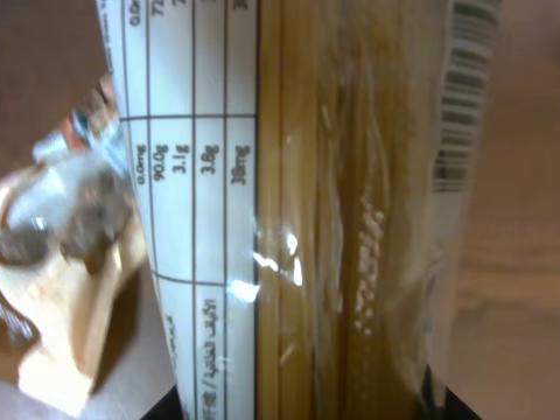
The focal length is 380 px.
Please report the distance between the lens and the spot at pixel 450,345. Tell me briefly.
Close to 294 mm.
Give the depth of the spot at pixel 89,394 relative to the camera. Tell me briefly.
Around 273 mm.
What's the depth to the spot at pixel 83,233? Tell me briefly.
Looks like 266 mm.
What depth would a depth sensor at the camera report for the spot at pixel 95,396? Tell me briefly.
Looks like 273 mm.
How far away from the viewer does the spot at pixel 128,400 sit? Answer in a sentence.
I'd say 275 mm.
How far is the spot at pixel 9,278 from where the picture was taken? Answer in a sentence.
It's about 250 mm away.
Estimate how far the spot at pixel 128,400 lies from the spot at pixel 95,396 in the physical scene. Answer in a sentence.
My estimate is 23 mm.
